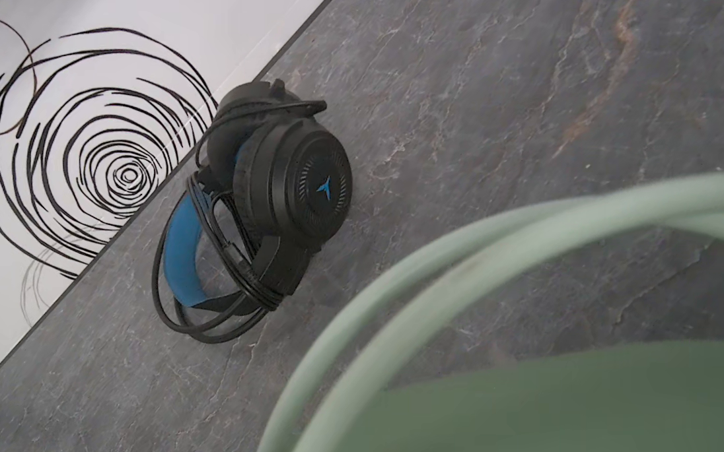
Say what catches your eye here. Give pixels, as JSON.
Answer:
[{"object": "blue inner band", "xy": [182, 257]}]

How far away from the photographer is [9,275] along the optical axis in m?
0.503

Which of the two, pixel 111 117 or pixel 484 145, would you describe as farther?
pixel 111 117

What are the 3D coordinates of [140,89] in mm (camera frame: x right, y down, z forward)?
(-266, -154, 508)

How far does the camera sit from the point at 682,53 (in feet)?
1.184

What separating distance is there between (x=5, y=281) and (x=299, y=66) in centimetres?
46.3

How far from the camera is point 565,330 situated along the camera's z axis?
0.298 metres

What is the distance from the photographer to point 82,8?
0.437m

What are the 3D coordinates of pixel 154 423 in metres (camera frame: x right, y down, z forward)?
(-0.195, 0.174, 0.370)

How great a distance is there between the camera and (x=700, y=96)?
0.342 m

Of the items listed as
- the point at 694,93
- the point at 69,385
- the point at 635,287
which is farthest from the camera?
the point at 69,385

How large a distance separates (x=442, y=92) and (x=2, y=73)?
0.440 m

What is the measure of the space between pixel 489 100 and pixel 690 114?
12.2 cm

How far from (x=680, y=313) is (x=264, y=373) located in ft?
0.879

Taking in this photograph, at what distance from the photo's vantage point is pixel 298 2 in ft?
1.890

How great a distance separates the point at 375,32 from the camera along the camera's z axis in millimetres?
497

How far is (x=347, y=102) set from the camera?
18.30 inches

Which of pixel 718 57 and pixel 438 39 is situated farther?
pixel 438 39
